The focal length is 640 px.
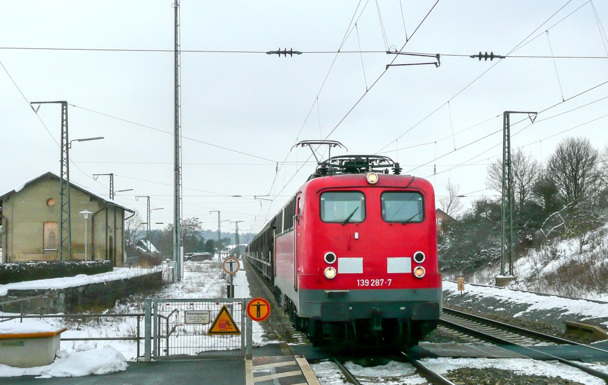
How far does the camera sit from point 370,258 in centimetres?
1093

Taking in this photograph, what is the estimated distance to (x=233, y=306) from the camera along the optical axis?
37.8 ft

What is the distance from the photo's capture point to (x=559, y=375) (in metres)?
9.52

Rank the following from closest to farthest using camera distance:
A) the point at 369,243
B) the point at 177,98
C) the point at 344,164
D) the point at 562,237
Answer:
the point at 369,243
the point at 344,164
the point at 177,98
the point at 562,237

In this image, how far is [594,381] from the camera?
912 cm

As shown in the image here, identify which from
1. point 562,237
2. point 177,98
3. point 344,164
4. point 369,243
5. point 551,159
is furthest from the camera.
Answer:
point 551,159

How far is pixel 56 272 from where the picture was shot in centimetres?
3232

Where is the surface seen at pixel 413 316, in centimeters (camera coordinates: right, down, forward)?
(186, 210, 1071)

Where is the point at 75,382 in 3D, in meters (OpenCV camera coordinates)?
(-3.20, 2.67, 8.98)

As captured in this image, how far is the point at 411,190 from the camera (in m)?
11.4

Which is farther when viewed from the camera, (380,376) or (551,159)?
(551,159)

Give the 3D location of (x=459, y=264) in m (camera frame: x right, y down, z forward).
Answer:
(11.06, 5.13, 44.76)

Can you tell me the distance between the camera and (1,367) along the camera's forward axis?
9676mm

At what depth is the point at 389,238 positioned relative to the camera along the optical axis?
36.4 ft

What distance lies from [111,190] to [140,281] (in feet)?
58.4

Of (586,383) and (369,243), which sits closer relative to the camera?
(586,383)

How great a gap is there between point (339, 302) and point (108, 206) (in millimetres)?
37638

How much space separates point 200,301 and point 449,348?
16.3 ft

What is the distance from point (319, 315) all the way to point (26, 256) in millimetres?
36682

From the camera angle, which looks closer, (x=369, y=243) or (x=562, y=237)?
(x=369, y=243)

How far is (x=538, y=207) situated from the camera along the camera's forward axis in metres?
45.0

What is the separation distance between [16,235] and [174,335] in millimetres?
34257

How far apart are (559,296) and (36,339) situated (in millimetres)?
16636
